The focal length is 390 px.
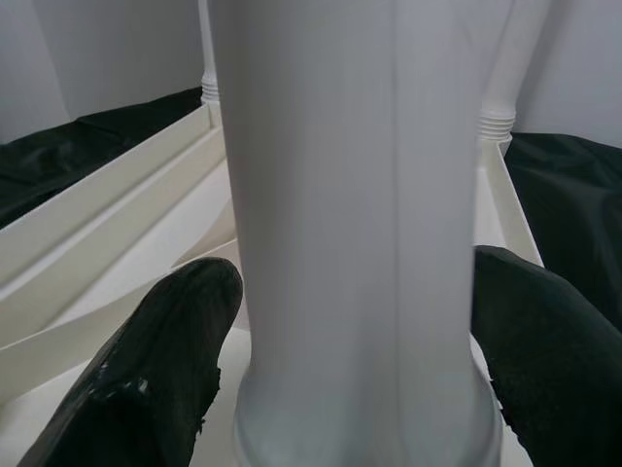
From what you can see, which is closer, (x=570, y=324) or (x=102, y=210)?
(x=570, y=324)

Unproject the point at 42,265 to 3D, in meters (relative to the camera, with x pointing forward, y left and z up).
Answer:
(0.259, 0.177, -0.024)

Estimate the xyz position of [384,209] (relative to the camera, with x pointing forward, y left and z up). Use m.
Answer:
(0.065, -0.012, 0.003)

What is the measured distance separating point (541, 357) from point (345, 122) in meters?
0.053

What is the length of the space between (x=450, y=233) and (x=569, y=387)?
30 millimetres

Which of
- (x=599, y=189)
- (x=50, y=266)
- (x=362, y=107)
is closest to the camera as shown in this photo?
(x=362, y=107)

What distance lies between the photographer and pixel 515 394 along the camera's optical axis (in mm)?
70

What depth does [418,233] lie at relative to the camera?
6.7cm

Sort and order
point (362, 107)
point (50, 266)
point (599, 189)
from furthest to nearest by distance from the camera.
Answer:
point (599, 189), point (50, 266), point (362, 107)

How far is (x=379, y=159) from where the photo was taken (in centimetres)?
6.2

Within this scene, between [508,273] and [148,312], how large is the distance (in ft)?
0.210

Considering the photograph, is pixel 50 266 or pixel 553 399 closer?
pixel 553 399

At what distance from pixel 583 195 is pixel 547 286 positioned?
16.29 inches

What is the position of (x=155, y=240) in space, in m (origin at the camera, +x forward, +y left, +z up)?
(0.301, 0.119, -0.009)

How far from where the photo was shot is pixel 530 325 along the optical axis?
7.0 centimetres

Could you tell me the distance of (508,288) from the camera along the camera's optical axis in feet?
0.234

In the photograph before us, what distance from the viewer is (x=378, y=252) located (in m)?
0.066

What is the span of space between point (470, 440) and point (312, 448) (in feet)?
0.099

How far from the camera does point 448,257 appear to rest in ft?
0.233

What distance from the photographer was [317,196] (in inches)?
2.61

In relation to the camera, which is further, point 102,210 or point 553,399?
point 102,210

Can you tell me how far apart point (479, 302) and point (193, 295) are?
53mm

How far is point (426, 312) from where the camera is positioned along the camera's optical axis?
0.228 feet
